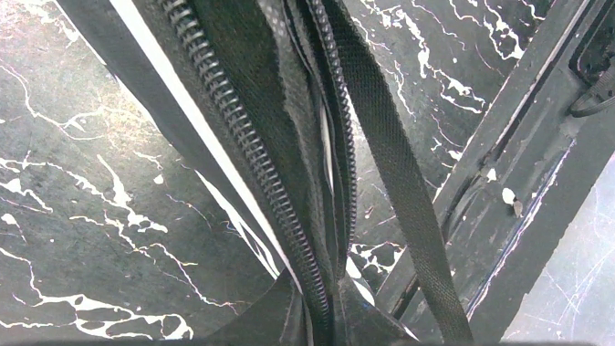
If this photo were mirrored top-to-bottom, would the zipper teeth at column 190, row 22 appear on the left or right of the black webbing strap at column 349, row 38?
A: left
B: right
A
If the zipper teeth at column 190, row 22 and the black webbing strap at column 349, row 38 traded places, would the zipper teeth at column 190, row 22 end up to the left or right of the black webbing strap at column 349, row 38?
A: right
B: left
A
